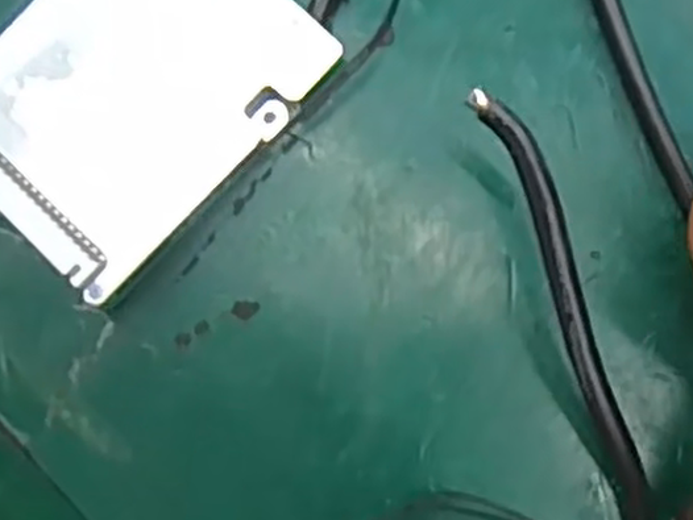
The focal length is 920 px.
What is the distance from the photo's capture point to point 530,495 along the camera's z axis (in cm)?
20.7

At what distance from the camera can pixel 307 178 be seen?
0.712 feet

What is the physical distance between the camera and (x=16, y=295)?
0.715ft

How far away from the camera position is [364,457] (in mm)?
209

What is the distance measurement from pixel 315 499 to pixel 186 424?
1.37 inches

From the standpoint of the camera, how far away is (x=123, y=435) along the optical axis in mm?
213

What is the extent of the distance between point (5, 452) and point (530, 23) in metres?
0.158

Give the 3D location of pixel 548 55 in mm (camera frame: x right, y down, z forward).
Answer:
(47, -47, 214)

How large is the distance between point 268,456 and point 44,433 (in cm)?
5.3

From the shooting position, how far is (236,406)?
21.4cm

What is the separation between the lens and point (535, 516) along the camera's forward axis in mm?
207

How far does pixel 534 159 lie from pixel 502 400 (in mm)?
61

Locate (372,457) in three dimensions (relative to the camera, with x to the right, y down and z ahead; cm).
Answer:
(0.6, 4.5, 20.9)

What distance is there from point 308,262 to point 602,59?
82 millimetres

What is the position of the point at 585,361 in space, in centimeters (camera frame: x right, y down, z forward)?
(4.8, 2.0, 18.5)

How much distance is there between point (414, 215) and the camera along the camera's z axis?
21.4cm

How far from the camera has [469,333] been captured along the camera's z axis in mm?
210

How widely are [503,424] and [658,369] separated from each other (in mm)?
37
